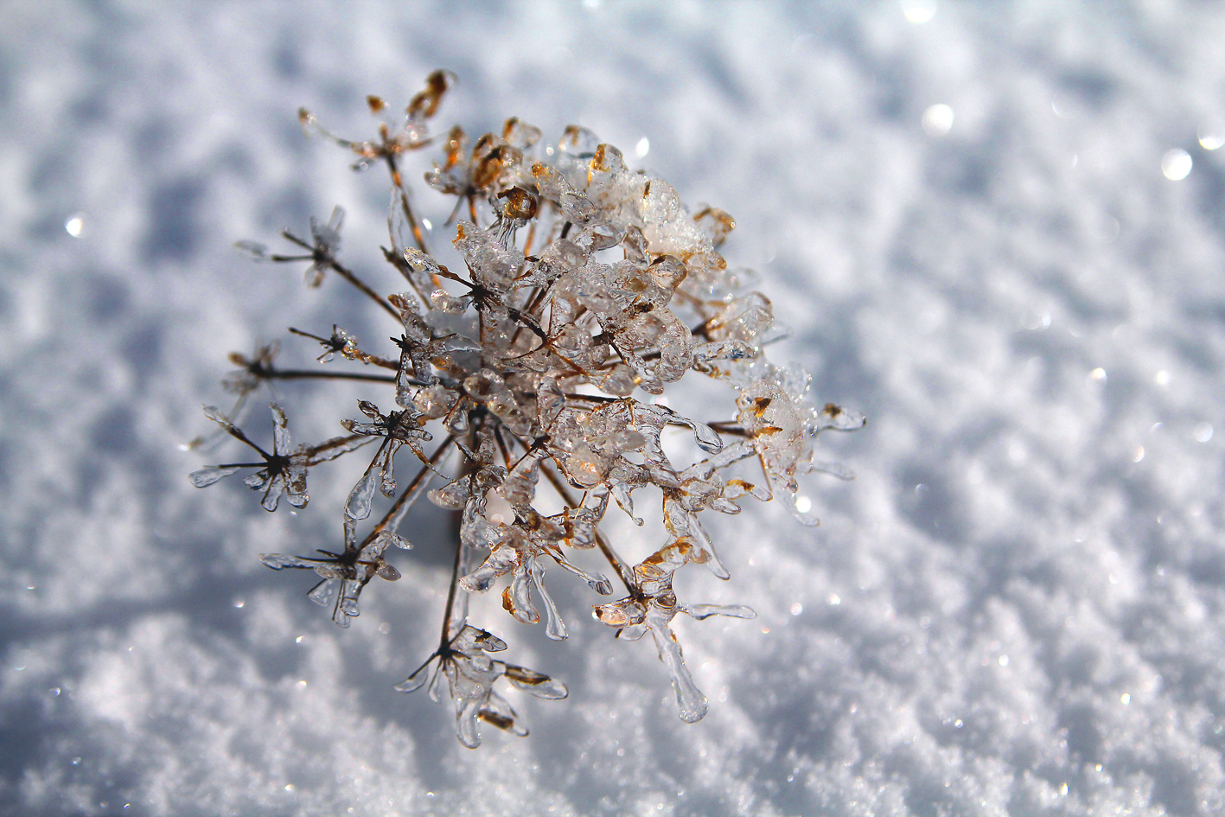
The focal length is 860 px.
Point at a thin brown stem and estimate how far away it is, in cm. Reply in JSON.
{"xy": [326, 375], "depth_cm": 8.7}
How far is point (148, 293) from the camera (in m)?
0.106
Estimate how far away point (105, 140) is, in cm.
10.9
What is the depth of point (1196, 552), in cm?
10.6
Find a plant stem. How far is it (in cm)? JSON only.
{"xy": [599, 537], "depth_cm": 8.3}
